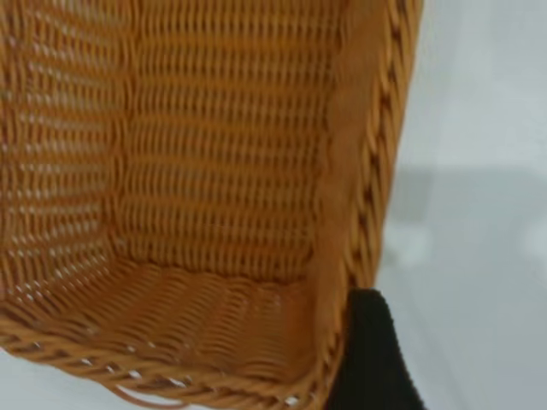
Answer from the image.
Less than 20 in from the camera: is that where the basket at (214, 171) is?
Yes

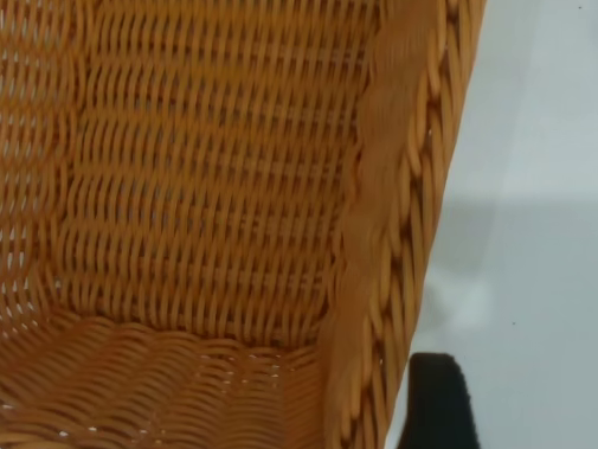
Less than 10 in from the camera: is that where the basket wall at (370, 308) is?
Yes

